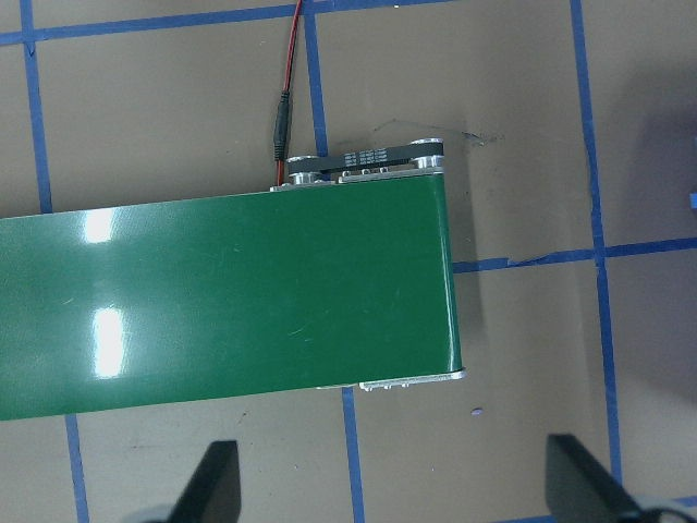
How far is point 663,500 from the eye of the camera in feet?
1.527

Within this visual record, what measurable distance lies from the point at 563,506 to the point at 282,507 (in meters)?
0.375

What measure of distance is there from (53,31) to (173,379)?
1.038ft

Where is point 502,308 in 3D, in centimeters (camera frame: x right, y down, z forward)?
(13.3, 4.6, 45.4)

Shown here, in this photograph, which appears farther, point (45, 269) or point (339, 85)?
point (339, 85)

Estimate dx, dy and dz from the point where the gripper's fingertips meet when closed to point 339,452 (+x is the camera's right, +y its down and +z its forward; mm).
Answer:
(-25, 115, 292)

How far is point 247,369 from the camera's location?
0.375m

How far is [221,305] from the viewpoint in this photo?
37.5 centimetres

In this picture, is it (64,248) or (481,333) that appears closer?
(64,248)

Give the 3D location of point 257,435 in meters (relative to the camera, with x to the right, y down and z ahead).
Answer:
(-0.087, 0.158, 0.448)

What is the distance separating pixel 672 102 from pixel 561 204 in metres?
0.137

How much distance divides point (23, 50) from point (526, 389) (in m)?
0.533

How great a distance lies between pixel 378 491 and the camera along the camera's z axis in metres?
0.454

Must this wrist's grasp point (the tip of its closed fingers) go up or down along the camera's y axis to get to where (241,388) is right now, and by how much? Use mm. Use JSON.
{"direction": "down", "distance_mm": 37}

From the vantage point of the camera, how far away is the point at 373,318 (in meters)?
0.380

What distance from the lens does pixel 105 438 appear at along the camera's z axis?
1.452 ft

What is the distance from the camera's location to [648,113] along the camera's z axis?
0.453 m

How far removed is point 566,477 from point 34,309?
1.235 ft

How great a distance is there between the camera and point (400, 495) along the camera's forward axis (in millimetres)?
455

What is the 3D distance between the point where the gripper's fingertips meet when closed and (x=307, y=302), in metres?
0.224

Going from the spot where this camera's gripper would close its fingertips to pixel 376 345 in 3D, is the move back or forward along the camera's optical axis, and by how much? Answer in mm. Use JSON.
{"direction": "forward", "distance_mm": 220}

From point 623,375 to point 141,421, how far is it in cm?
43.7

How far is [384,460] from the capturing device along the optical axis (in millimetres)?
453

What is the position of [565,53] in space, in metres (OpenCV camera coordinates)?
(0.188, -0.182, 0.448)

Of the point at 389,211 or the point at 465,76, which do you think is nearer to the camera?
the point at 389,211
